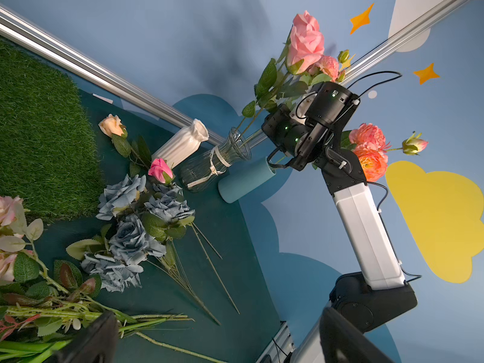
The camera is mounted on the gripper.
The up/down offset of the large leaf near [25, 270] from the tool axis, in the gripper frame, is 0.10 m down.
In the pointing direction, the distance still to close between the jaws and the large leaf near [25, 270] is 0.12 m.
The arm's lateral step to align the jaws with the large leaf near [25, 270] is 0.23 m to the left.
